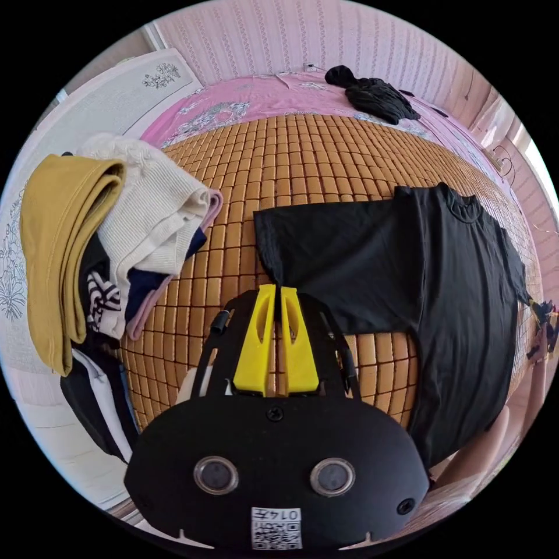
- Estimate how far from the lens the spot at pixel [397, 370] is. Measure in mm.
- Roughly 163 millimeters.
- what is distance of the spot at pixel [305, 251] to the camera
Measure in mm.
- The depth is 204 millimeters.
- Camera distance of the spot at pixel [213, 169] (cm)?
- It's about 26.8 centimeters away.
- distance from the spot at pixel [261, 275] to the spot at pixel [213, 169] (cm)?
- 25.8 centimeters or so.
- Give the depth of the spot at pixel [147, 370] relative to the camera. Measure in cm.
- That's 19.5 centimeters.
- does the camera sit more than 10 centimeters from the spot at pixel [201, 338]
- Yes
